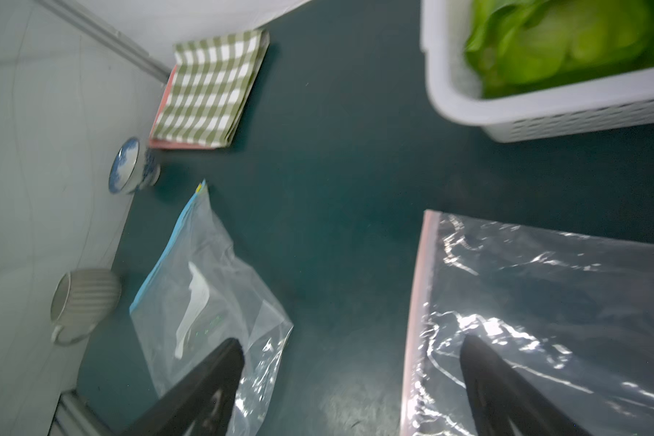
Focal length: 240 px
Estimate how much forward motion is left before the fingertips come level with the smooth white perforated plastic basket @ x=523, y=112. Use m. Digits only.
0.089
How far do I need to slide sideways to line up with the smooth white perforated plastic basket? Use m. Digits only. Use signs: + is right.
+0.099
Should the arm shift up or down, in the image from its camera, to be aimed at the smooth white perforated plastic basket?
up
